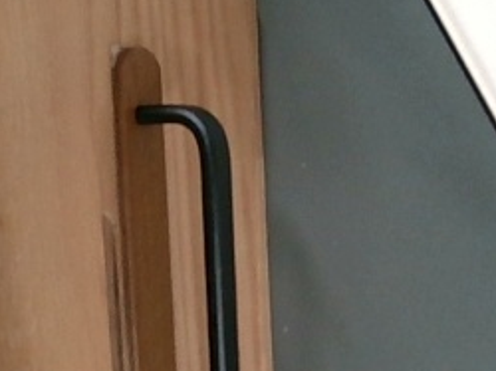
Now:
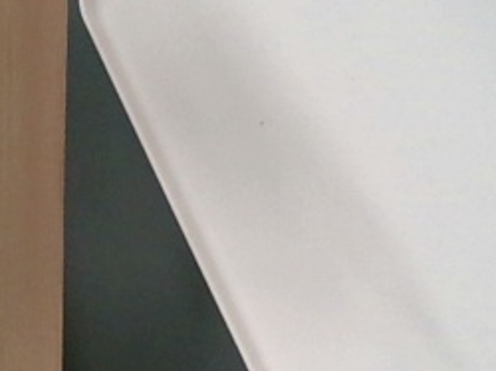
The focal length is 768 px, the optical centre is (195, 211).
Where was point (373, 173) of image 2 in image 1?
out of view
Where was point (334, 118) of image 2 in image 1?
out of view
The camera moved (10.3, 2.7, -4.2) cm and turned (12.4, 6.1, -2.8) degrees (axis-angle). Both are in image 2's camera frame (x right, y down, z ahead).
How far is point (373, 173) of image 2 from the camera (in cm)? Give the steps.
Match in image 1: out of view, so can't triangulate
Estimated depth ≈ 37.9 cm
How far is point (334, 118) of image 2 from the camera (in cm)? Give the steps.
Match in image 1: out of view, so can't triangulate
Estimated depth ≈ 38.8 cm
